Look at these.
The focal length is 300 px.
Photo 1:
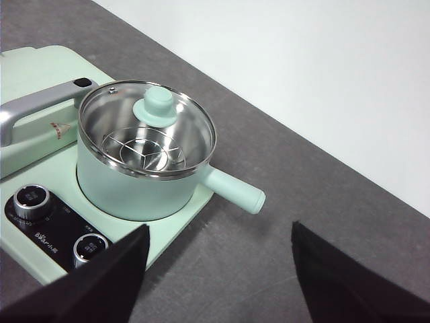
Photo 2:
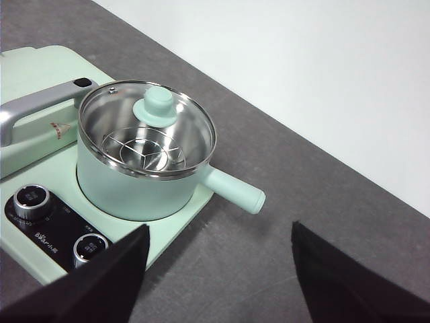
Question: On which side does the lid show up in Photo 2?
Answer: left

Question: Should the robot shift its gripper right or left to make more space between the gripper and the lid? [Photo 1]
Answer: right

